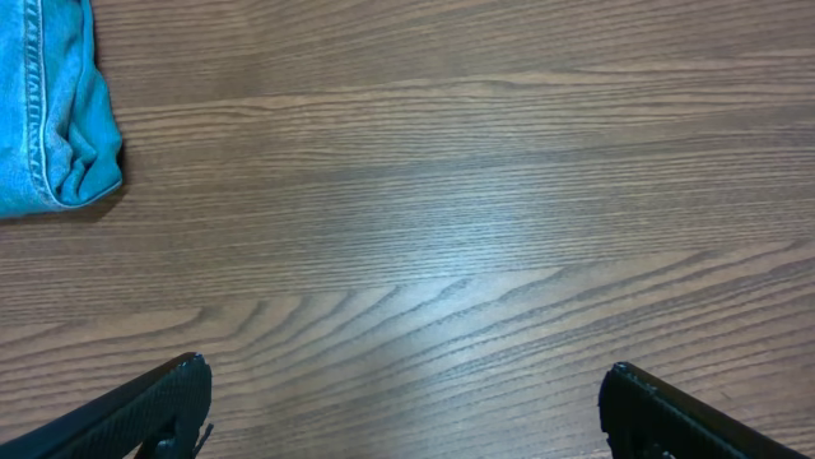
Operator: How far past the fingertips, in the pointing direction, is the jeans @ <60, 139> in mm? Leave out the unit.
Robot: 202
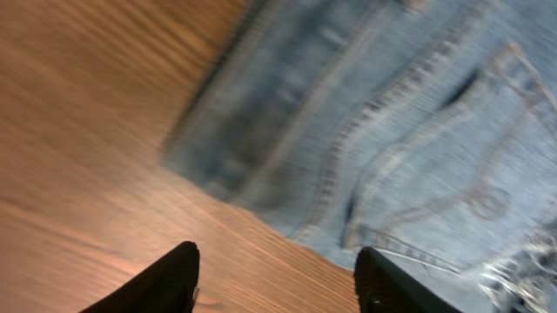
Operator: How far past the fingertips, in the pointing direction, is the pocket @ <457, 189> in mm? Leave out the unit.
Robot: 87
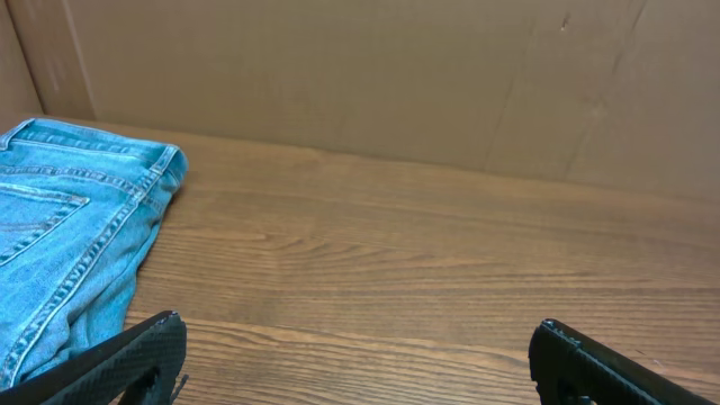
Operator: How far past the fingertips, in the pointing direction, is the pocket @ <36, 208> in mm? Leave out the unit.
Robot: 209
